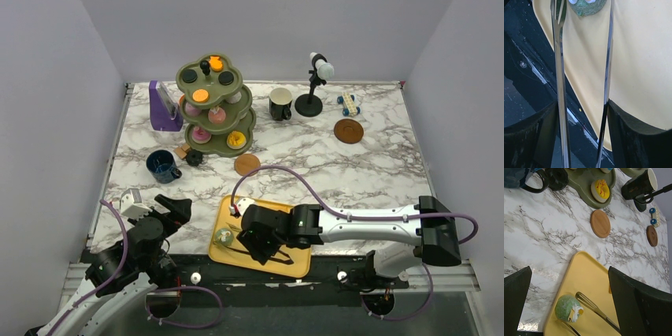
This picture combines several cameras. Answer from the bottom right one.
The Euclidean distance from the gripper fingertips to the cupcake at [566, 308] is 15.3 cm.
